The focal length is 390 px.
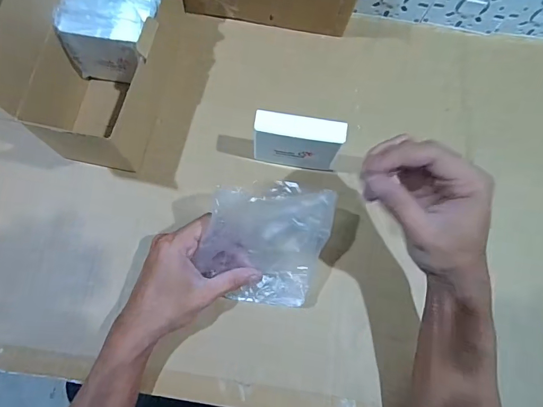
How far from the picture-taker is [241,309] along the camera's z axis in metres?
0.402

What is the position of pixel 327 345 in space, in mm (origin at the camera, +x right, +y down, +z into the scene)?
(57, 146, 403)

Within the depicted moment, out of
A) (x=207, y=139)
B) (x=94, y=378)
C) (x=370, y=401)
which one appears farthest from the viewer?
(x=207, y=139)

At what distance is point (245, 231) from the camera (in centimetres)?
36.5

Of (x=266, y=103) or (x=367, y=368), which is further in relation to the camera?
(x=266, y=103)

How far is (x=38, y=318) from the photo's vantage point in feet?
1.282

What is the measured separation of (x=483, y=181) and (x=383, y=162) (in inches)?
2.81

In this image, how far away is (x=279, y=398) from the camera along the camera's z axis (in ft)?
1.257

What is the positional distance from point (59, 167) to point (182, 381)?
0.895ft

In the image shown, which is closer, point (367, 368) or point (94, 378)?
point (94, 378)

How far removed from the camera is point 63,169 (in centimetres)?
42.6

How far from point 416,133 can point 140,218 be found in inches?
13.27

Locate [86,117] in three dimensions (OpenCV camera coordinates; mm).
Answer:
(-220, -102, 444)

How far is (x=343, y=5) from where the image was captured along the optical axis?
1.431 ft

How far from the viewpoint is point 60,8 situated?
14.18 inches

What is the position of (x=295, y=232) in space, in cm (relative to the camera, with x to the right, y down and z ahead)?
(2.1, 2.8, 36.4)

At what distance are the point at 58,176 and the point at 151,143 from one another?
0.371ft

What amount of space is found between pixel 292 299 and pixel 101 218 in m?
0.228

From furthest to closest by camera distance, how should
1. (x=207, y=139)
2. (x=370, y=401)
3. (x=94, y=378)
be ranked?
(x=207, y=139)
(x=370, y=401)
(x=94, y=378)

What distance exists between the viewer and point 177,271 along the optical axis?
34.2cm

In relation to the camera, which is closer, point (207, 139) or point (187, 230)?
point (187, 230)

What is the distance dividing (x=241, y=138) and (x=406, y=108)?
0.203 meters

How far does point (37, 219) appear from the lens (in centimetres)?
41.6
